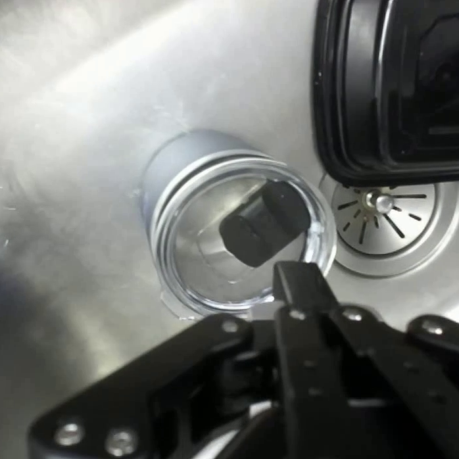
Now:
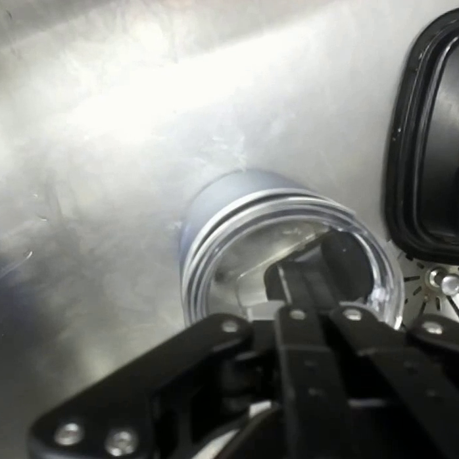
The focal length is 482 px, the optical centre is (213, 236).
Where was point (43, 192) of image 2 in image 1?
[6, 183]
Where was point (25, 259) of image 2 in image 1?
[3, 247]
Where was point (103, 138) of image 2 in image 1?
[53, 124]
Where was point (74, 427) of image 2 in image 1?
on the gripper
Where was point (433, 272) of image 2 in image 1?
[369, 194]
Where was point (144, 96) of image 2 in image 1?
[84, 79]
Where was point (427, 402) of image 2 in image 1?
on the gripper
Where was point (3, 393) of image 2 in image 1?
[11, 367]
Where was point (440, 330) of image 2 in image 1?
on the gripper
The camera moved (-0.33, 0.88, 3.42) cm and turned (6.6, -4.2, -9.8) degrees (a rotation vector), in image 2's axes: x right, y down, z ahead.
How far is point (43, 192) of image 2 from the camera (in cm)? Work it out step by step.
In image 1: (6, 183)
Lens distortion: small
Without the rotation = (6, 183) rotated by (-6.6, 4.2, 9.8) degrees = (55, 209)
Shift in y = 209 - 192 = 17 px
Pixels from centre = 209 - 236 = -27 px
Depth = (focal length * move down - pixels from centre * move ahead) / shift = (482 * 0.88 - (-27) * 3.42) / 17 = (424.16 - (-92.34)) / 17 = 516.5 / 17 = 30.4 cm
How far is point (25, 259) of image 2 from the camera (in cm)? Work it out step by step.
In image 1: (3, 247)
Lens distortion: small
Without the rotation = (3, 247) rotated by (-6.6, 4.2, 9.8) degrees = (39, 269)
Shift in x = 39 - 25 = 14 px
Pixels from centre = 39 - 213 = -174 px
Depth = (focal length * move right - pixels from centre * move ahead) / shift = (482 * (-0.33) - (-174) * 3.42) / 14 = (-159.06 - (-595.08)) / 14 = 436.02 / 14 = 31.1 cm
